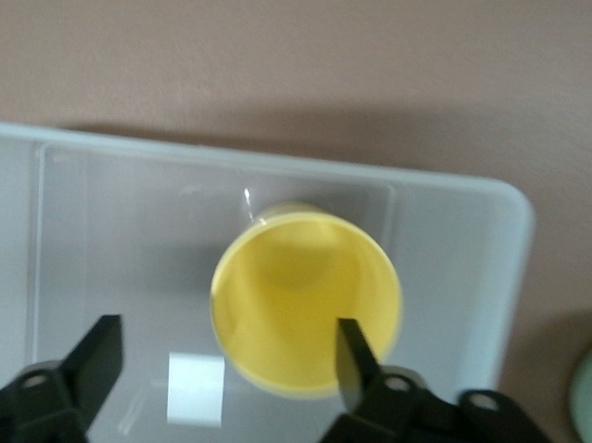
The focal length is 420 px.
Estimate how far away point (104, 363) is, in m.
0.14
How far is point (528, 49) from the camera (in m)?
0.24
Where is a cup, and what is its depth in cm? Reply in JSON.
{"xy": [304, 296], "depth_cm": 24.8}
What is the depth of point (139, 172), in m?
0.25
